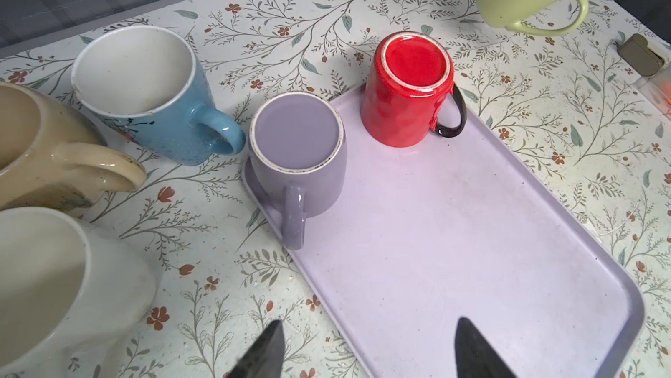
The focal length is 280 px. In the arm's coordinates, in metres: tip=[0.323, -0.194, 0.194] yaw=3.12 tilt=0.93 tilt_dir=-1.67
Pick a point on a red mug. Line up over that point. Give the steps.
Red mug: pixel (411, 75)
Going straight down, the gripper lands at: (345, 329)
Gap right in the picture: about 0.054 m
Gap up in the picture: about 0.203 m
Picture right, in the arm's axes = (cos(yaw), sin(yaw)) = (cos(3.12), sin(3.12)) = (-1.000, 0.022)
Picture up, in the arm's axes = (-sin(yaw), cos(yaw)) = (-0.022, -1.000)
Move = gap right * picture right + gap up * picture up = 0.054 * (-1.000, 0.022) + 0.203 * (-0.022, -1.000) = (-0.058, -0.202) m
Goal = tip + move = (0.323, -0.194) + (-0.058, -0.202) = (0.265, -0.396) m
Distance to move = sqrt((-0.058)^2 + (-0.202)^2) = 0.210 m
Lined up to begin with (within 0.02 m)? 0.210 >= 0.02, so no
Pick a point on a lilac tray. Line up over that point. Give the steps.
Lilac tray: pixel (445, 237)
Going straight down, the gripper lands at: (345, 329)
Gap right in the picture: about 0.104 m
Gap up in the picture: about 0.080 m
Picture right, in the arm's axes = (cos(yaw), sin(yaw)) = (cos(3.12), sin(3.12)) = (-1.000, 0.022)
Picture up, in the arm's axes = (-sin(yaw), cos(yaw)) = (-0.022, -1.000)
Move = gap right * picture right + gap up * picture up = 0.104 * (-1.000, 0.022) + 0.080 * (-0.022, -1.000) = (-0.106, -0.078) m
Goal = tip + move = (0.323, -0.194) + (-0.106, -0.078) = (0.217, -0.272) m
Distance to move = sqrt((-0.106)^2 + (-0.078)^2) = 0.132 m
Lined up to begin with (within 0.02 m)? 0.132 >= 0.02, so no
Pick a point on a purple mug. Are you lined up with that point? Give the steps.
Purple mug: pixel (297, 138)
Going straight down, the gripper lands at: (345, 329)
Gap right in the picture: about -0.045 m
Gap up in the picture: about 0.128 m
Picture right, in the arm's axes = (cos(yaw), sin(yaw)) = (cos(3.12), sin(3.12)) = (-1.000, 0.022)
Picture up, in the arm's axes = (-sin(yaw), cos(yaw)) = (-0.022, -1.000)
Move = gap right * picture right + gap up * picture up = -0.045 * (-1.000, 0.022) + 0.128 * (-0.022, -1.000) = (0.042, -0.129) m
Goal = tip + move = (0.323, -0.194) + (0.042, -0.129) = (0.365, -0.323) m
Distance to move = sqrt(0.042^2 + (-0.129)^2) = 0.136 m
Lined up (within 0.02 m)? 0.136 >= 0.02, so no
